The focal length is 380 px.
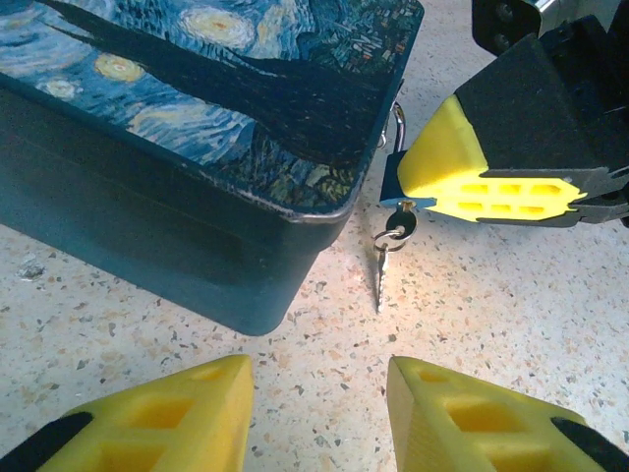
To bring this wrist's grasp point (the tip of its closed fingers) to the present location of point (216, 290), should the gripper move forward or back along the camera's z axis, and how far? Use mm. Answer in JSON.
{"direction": "forward", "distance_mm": 28}

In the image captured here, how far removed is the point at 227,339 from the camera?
0.139 m

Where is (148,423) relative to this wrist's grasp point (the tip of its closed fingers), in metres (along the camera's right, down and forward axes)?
(-0.033, 0.001, -0.021)

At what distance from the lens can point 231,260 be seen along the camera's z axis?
104mm

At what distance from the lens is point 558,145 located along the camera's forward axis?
12.3 cm

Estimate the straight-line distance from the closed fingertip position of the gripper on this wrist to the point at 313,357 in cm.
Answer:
5.3

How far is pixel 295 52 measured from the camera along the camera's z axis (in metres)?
0.125

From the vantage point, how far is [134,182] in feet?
0.297

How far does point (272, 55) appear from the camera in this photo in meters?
0.120

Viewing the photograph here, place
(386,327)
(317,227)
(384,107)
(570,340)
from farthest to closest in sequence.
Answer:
(570,340) > (386,327) > (384,107) > (317,227)

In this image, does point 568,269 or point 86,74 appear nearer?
point 86,74

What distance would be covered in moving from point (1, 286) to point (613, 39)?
0.227m

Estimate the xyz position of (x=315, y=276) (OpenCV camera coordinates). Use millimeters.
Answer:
(1, 18, 166)

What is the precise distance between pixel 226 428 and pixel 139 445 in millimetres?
17

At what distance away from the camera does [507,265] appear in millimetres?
205

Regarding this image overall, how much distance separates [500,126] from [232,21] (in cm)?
9.8

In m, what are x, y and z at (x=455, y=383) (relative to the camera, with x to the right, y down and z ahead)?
(0.028, 0.029, 0.075)

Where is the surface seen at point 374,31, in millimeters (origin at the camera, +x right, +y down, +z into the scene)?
(24, -82, 153)

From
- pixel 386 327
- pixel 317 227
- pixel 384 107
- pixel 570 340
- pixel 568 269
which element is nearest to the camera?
pixel 317 227

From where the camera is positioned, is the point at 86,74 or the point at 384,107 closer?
the point at 86,74

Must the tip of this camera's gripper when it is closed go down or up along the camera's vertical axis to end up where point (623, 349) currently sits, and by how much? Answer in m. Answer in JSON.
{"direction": "down", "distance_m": 0.024}

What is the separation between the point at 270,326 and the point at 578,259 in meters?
0.196

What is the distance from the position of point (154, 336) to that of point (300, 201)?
8.2 centimetres

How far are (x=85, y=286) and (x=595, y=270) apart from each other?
265mm

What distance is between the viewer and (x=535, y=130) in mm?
128

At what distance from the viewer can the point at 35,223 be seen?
12.9 cm

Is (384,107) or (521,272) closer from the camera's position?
(384,107)
